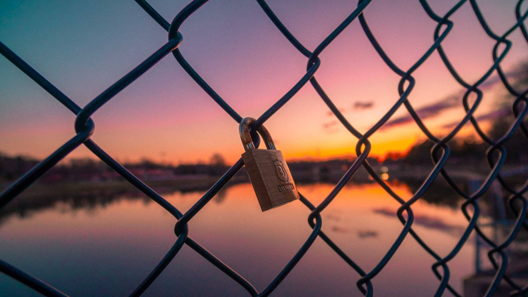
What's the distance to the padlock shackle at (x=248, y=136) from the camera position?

5.6 inches

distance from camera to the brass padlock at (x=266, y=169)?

5.4 inches

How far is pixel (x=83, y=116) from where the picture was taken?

4.2 inches

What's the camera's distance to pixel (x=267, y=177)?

5.4 inches

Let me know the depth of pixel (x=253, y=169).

5.3 inches

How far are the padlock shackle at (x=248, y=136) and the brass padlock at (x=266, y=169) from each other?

0.7 inches

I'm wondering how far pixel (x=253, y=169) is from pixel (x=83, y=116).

2.7 inches

